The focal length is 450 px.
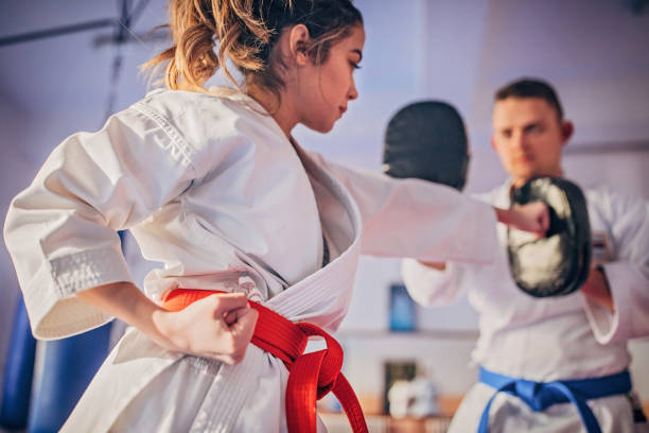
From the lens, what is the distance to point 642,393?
268 cm

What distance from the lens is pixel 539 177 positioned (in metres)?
1.03

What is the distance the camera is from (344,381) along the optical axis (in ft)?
2.06

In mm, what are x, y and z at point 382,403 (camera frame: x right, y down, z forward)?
(400, 1294, 3100)

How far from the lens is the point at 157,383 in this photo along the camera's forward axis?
50 centimetres

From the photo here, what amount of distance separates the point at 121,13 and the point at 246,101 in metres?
0.46

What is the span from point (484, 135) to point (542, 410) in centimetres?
247

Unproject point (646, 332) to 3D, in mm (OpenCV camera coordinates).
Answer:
(771, 278, 1074)

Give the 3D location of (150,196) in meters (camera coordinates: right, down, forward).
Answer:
(-0.20, -0.02, 0.52)

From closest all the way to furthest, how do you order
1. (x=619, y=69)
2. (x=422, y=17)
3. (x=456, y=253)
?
(x=456, y=253) → (x=422, y=17) → (x=619, y=69)

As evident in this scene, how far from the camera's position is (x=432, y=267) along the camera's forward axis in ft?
4.02

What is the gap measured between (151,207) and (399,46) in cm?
203

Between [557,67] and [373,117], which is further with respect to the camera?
[373,117]

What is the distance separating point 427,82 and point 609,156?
1.30 meters

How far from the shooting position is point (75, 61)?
101cm

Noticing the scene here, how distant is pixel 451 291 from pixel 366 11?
1.04 meters

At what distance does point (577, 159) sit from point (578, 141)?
12cm

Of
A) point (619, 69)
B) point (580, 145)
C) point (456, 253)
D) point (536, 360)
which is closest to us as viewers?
point (456, 253)

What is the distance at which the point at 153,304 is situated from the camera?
485mm

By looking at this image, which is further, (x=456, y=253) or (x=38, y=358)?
(x=38, y=358)

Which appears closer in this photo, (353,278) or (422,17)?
(353,278)

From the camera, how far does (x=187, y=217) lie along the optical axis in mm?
573

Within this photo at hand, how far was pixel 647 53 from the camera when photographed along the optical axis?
7.01ft
